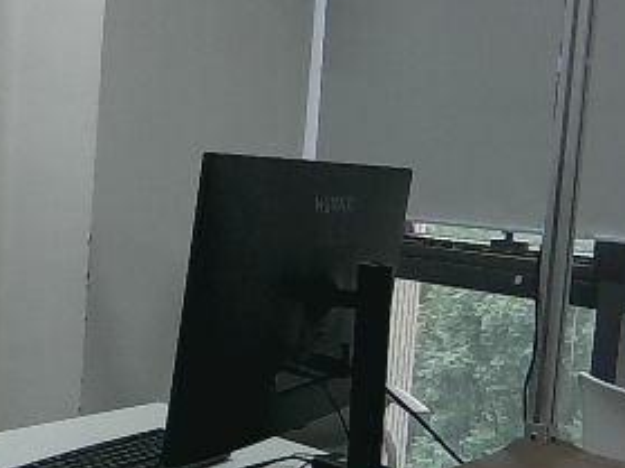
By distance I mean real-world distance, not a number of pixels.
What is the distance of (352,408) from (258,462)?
0.33 meters

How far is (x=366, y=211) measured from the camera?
1.31 metres

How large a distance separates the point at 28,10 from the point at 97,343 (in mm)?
811

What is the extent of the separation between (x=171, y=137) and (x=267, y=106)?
0.40 meters

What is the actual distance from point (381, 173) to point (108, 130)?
117.9 centimetres

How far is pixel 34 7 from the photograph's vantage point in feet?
7.95

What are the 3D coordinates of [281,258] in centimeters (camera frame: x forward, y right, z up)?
(112.7, -3.4, -2.7)

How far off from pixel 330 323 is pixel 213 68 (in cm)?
151.6

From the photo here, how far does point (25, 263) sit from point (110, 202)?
0.27m

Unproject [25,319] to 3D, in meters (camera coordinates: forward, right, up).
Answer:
(2.467, -0.693, -0.206)

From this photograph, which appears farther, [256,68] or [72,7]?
[256,68]

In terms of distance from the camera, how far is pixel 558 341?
134.6 cm

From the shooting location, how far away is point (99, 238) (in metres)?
2.38

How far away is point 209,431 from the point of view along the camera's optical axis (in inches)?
41.63

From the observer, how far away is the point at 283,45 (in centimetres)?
288.4

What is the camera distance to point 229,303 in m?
1.05

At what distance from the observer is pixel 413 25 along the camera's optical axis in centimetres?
287.1

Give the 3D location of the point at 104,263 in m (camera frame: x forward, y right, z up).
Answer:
(2.397, -0.486, -0.068)

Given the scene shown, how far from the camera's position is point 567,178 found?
4.385 ft
